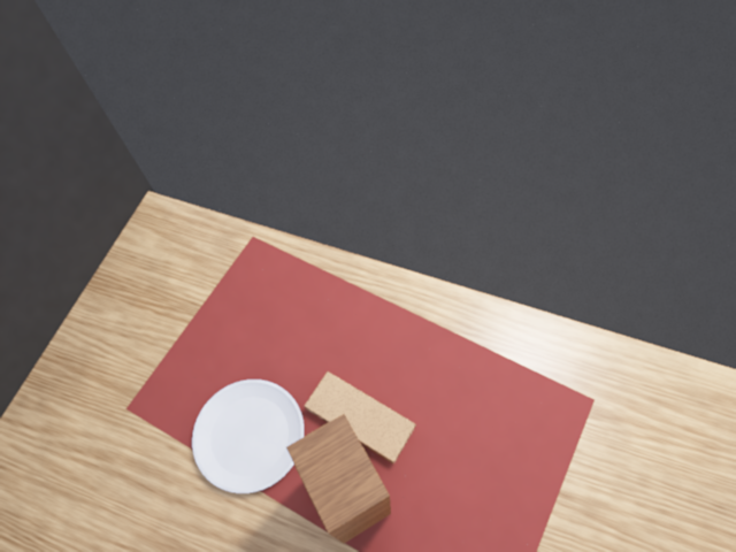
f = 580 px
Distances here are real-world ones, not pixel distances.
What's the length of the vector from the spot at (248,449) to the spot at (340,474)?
~256 mm.
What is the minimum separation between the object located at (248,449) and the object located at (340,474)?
~25 mm.
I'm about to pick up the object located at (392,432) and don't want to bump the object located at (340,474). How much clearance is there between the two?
~9 mm.
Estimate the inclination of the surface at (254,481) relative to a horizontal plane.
~24 deg.
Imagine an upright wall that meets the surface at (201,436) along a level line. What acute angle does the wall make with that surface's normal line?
~26 deg.
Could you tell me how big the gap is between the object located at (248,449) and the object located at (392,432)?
~8 mm.
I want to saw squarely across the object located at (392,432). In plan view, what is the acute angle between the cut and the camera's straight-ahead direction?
~32 deg.
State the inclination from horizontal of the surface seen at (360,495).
~0 deg.
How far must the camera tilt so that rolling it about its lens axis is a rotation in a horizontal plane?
~27 deg.
